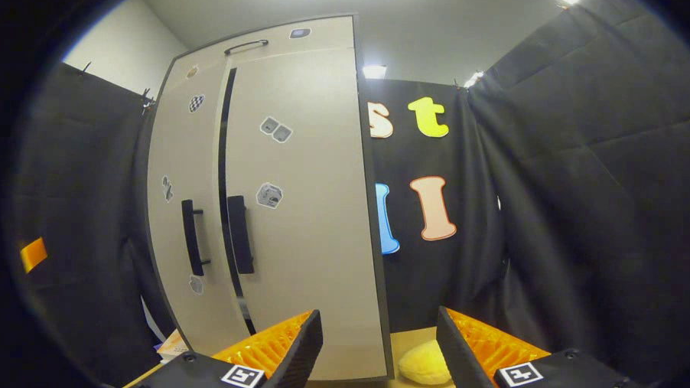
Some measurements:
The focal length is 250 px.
Input: Let me know the depth of the cabinet at (285, 181). [centimetres] Format: JSON
Output: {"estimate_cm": 36.7}
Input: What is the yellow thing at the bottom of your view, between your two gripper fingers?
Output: It is a rounded yellow object with a soft, fuzzy look, partly hidden by the finger on the right.
Input: For this image, determine the depth of point (367, 27). [centimetres] Format: JSON
Output: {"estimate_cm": 177.8}
Input: From where this photo was taken, how far away is point (507, 238), in centimetres? Format: JSON
Output: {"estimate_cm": 93.3}
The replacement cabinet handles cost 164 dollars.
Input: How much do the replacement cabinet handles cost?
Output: 164 dollars.
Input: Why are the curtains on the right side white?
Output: They aren't white; they're black.
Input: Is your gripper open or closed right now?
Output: It's open.
Input: Relative to the camera, is point (352, 237) nearer than point (470, 201)? Format: JSON
Output: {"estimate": true}
